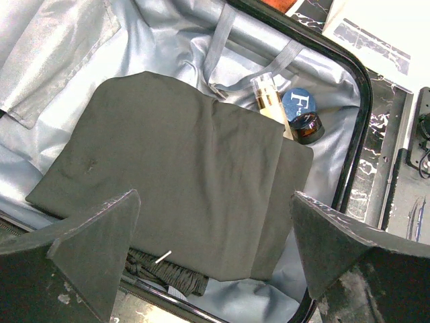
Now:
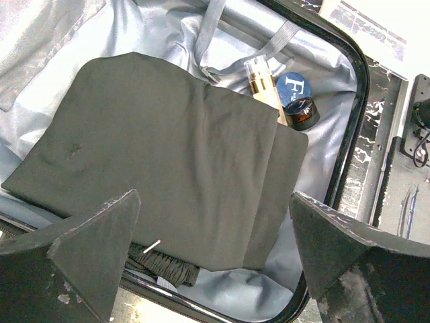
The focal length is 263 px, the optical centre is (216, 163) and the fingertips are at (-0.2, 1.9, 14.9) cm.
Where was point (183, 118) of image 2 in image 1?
[192, 134]
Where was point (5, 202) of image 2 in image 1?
[28, 214]
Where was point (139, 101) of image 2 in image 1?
[151, 118]
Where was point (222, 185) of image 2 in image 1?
[230, 198]
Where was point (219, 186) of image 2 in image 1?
[227, 199]
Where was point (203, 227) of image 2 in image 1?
[211, 238]
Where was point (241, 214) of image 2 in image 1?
[249, 226]
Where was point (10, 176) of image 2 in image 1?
[33, 190]
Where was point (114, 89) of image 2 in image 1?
[128, 106]
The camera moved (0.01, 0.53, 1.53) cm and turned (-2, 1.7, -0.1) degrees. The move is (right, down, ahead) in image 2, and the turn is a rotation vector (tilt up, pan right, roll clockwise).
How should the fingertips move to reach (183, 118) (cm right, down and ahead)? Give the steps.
In image 1: (192, 134)
Lens distortion: small
Corrected for the turn = (192, 134) rotated by (2, -1.7, 0.1) degrees = (184, 125)
Shift in y = 125 − 118 = 7 px, too small to triangulate
Estimated depth ≈ 35.6 cm
Right of the camera = (x − centre x) × depth ÷ focal length = (183 − 216) × 35.6 ÷ 263 = -4.5 cm
Down from the camera = (y − centre y) × depth ÷ focal length = (118 − 163) × 35.6 ÷ 263 = -6.1 cm
From the fingertips = (right, down, depth) − fingertips = (-4.5, -6.1, 35.6) − (-0.2, 1.9, 14.9) = (-4.3, -8.0, 20.7) cm
Between the fingers? no
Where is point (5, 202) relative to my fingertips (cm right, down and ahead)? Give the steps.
In image 1: (28, 214)
Lens distortion: small
Corrected for the turn = (28, 214) rotated by (2, -1.7, 0.1) degrees = (17, 205)
Shift in x = 17 − 5 = 12 px
Pixels from centre = 17 − 216 = -199 px
Depth = (focal length × move right − pixels from centre × move ahead) ÷ shift = (263 × 0.01 − (-199) × 1.53) ÷ 12 = (2.63 − (-304.47)) ÷ 12 = 307.1 ÷ 12 = 25.6 cm
Right of the camera ≈ -20.8 cm
Down from the camera ≈ 3.8 cm
From the fingertips = (right, down, depth) − fingertips = (-20.8, 3.8, 25.6) − (-0.2, 1.9, 14.9) = (-20.6, 1.9, 10.7) cm
Between the fingers? no
